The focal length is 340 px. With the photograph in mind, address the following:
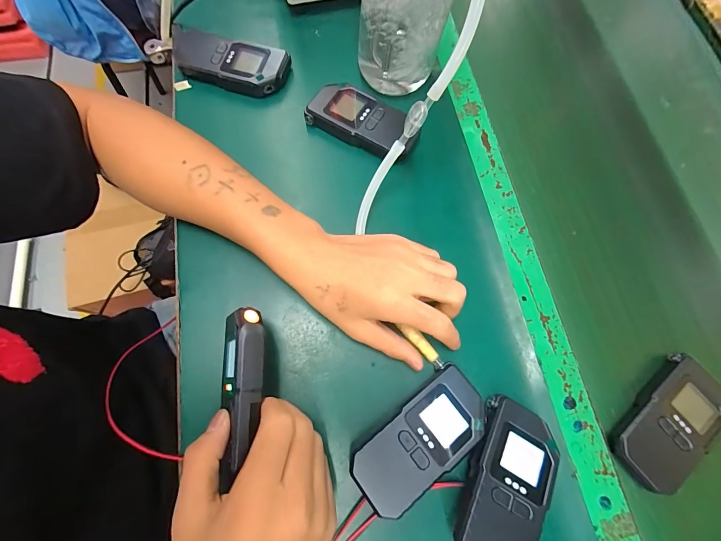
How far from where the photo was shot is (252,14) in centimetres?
42.9

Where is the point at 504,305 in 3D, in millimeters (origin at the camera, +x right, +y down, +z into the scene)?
(137, 33, 321)

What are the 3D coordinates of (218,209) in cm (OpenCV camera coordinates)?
(-11.8, -5.1, 27.9)

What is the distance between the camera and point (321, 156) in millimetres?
359

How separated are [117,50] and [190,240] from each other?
67.7cm

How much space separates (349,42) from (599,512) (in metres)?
0.533

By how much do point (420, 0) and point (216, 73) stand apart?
0.719 feet

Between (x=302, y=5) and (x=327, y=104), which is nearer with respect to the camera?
(x=327, y=104)

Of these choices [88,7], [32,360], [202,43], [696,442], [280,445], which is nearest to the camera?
[280,445]

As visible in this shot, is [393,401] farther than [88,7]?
No

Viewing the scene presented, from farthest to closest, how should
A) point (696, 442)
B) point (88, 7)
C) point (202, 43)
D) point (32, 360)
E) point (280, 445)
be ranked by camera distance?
point (88, 7), point (202, 43), point (696, 442), point (32, 360), point (280, 445)

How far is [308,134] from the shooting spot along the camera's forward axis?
370 millimetres

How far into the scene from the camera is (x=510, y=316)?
0.317 metres

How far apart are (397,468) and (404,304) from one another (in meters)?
0.123

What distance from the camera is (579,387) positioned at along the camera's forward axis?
0.987 ft

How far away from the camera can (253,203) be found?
28.2cm

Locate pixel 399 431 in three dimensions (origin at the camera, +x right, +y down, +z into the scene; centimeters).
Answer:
(3.0, 12.4, 26.0)

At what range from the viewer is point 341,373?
0.294 metres

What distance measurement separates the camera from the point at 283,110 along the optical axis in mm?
378

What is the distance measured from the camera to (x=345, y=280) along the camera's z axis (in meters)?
0.260

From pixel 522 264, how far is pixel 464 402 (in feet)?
0.493

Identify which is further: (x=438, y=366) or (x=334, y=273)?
(x=438, y=366)

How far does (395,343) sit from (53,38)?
91.0 cm
